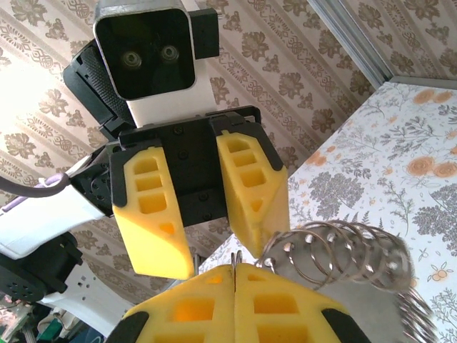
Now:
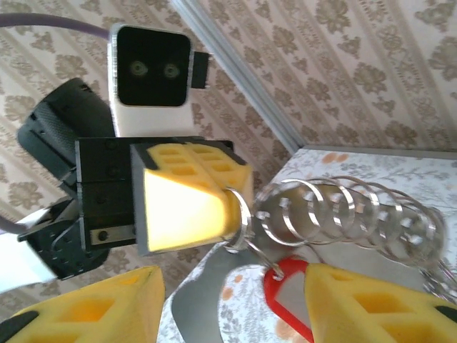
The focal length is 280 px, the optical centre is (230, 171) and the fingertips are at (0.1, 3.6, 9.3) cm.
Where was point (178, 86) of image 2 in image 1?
[183, 66]
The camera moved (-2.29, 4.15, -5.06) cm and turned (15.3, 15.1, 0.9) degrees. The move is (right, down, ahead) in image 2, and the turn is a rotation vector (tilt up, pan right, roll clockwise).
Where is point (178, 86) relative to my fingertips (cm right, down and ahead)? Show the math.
Match in image 1: (183, 66)
Lens distortion: small
Corrected for the turn = (183, 66) rotated by (-15.3, -15.1, -0.9) degrees = (106, 142)
Parallax in x = 106 - 178 = -72 px
Pixels from centre = 106 - 230 = -124 px
Depth = (focal length × move right - pixels from centre × move ahead) / parallax = (280 × (-2.29) - (-124) × (-5.06)) / (-72) = (-641.2 - 627.44) / (-72) = -1268.64 / (-72) = 17.6 cm
Right of the camera = (x - centre x) × depth / focal length = (178 - 230) × 17.6 / 280 = -3.3 cm
Down from the camera = (y - centre y) × depth / focal length = (86 - 171) × 17.6 / 280 = -5.3 cm
From the fingertips = (right, down, depth) - fingertips = (-3.3, -5.3, 17.6) - (0.1, 3.6, 9.3) = (-3.4, -8.9, 8.3) cm
Between the fingers? no
